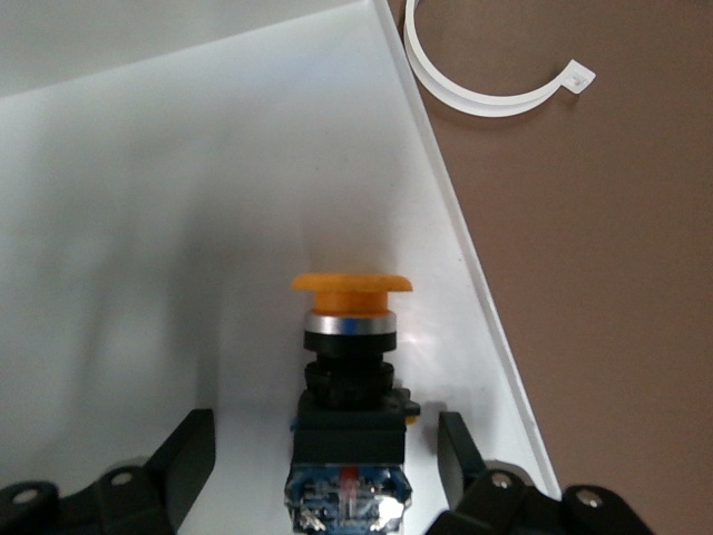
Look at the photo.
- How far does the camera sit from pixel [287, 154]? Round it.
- 16 cm or so.
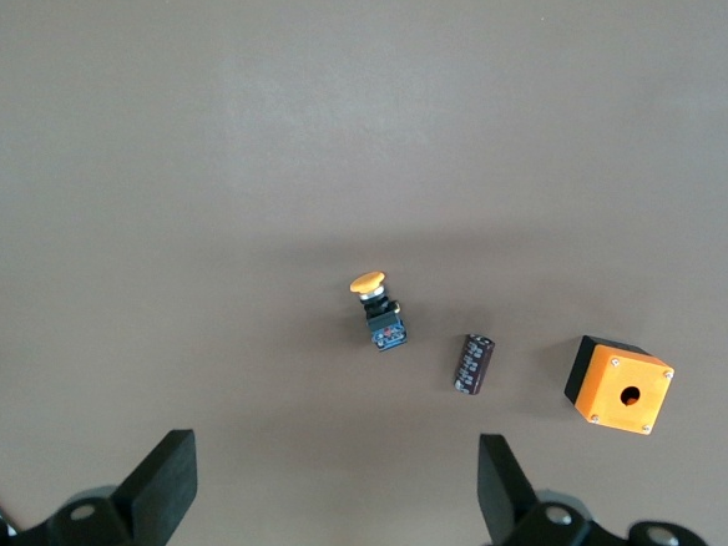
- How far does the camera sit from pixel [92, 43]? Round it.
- 48 cm or so.
